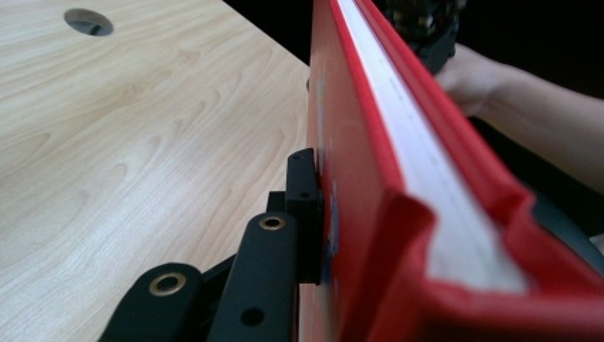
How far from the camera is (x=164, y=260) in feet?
0.860

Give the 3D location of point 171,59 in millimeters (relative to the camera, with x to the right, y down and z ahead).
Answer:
(-172, -147, 406)

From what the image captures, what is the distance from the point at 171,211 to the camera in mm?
290

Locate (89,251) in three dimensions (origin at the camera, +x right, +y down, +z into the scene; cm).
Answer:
(-16.5, 6.3, 23.8)

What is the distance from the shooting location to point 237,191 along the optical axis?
0.340 metres

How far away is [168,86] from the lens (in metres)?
0.376

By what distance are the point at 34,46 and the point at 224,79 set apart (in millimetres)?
204

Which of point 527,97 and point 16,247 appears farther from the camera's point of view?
point 527,97

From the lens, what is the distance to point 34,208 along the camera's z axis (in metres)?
0.236

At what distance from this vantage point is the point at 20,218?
0.750 ft

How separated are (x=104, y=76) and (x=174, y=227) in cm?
19.4

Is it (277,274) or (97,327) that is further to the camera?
(97,327)

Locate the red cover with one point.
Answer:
(356, 214)

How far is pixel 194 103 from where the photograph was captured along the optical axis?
38.2cm

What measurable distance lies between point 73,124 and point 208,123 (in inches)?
5.29

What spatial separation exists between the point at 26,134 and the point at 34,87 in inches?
2.27

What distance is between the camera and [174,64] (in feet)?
1.319
